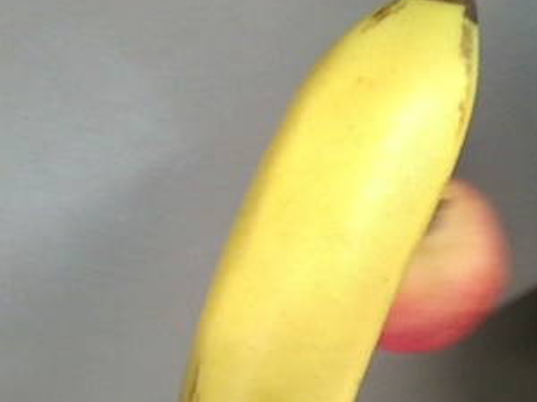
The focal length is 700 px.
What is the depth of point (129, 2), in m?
0.311
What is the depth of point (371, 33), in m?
0.131
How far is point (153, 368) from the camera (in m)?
0.356
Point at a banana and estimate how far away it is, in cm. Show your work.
Location: (360, 159)
Opposite edges: (206, 298), (372, 348)
Span in pixels = √((372 − 206)² + (348 − 298)²) = 173 px
Actual span ≈ 3.4 cm
Depth = focal length × actual span / span in pixels = 700 × 3.4 / 173 = 13.8 cm
